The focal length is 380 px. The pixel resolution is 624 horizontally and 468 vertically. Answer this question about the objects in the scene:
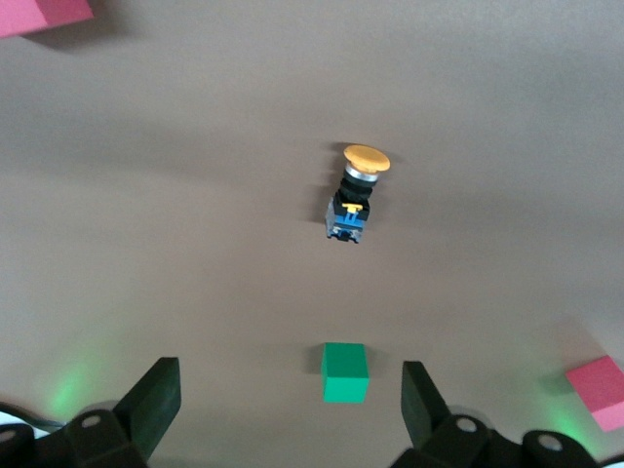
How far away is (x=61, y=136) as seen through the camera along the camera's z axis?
0.31m

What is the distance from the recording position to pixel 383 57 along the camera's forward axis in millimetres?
283

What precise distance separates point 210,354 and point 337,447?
29.3 centimetres

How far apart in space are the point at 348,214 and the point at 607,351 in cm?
42.3

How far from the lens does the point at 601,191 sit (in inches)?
13.90

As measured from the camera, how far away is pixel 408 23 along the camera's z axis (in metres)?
0.27

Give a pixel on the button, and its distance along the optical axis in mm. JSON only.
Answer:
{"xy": [353, 194], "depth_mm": 315}

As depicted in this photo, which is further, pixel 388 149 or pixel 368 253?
pixel 368 253

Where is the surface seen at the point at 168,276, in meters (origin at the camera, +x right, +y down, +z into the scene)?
(-0.155, 0.040, 0.399)

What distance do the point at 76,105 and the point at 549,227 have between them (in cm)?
44.1

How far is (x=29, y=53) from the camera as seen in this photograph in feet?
0.90

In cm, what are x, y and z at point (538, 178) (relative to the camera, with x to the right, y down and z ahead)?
(20.5, -5.4, 34.4)

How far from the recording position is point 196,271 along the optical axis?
396mm

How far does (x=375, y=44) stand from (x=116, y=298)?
0.36 metres

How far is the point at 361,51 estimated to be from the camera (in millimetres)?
281

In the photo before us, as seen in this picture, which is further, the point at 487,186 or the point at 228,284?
the point at 228,284

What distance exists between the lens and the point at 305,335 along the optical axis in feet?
1.50

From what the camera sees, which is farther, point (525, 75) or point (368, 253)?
point (368, 253)
